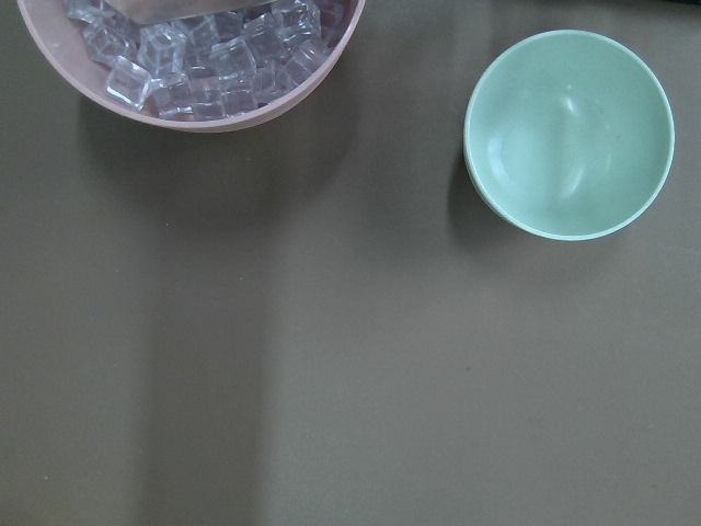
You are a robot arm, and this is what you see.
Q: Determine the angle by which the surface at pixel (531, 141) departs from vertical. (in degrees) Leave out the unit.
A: 87
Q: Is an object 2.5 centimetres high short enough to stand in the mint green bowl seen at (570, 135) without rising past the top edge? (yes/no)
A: Yes
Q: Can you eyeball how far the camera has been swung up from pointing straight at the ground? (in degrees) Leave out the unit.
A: 2
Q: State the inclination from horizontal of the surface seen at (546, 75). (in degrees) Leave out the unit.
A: 63
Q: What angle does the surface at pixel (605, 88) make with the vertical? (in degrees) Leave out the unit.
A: 24
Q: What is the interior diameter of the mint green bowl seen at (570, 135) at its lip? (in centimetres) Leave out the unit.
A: 12.8
